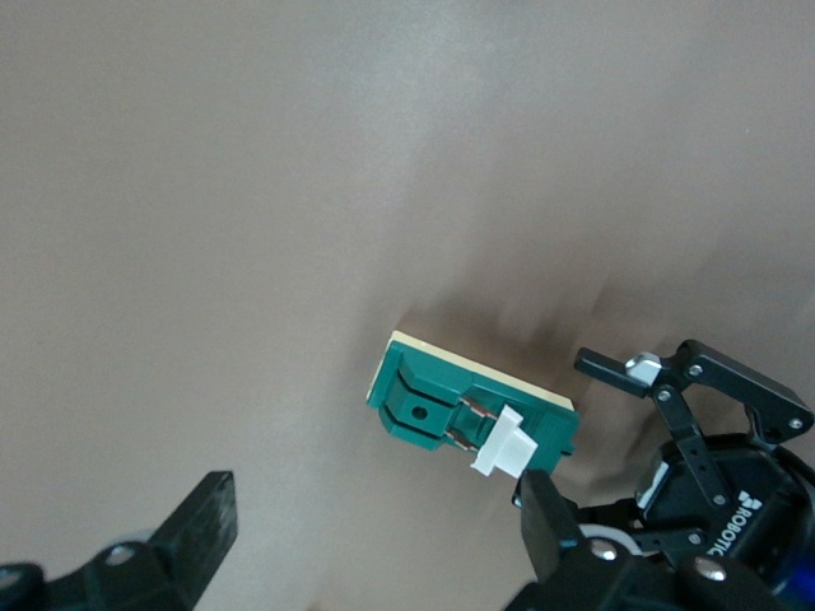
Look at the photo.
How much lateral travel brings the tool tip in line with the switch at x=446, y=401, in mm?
right 31 millimetres
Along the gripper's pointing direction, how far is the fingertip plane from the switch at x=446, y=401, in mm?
100 millimetres
